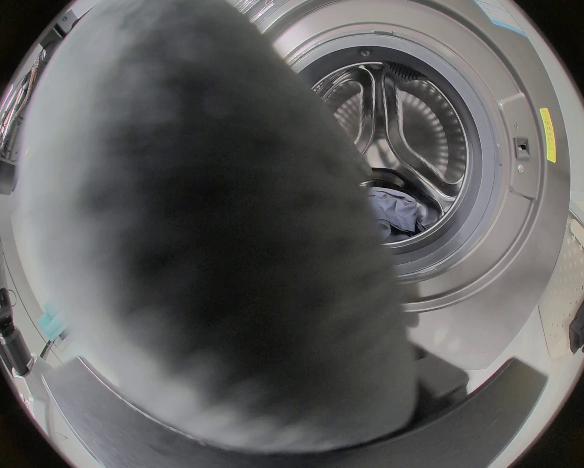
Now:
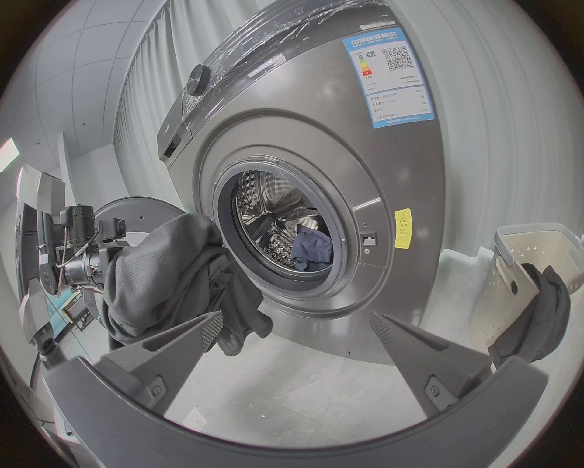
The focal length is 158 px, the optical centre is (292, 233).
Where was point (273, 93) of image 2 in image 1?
out of view
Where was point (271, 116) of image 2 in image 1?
out of view
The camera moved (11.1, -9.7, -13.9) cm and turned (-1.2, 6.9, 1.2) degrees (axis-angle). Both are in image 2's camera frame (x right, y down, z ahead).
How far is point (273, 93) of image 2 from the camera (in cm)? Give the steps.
Match in image 1: out of view, so can't triangulate
Depth by eye ~ 15.8 cm
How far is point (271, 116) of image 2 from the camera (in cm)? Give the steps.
Match in image 1: out of view, so can't triangulate
Depth by eye ~ 18.1 cm
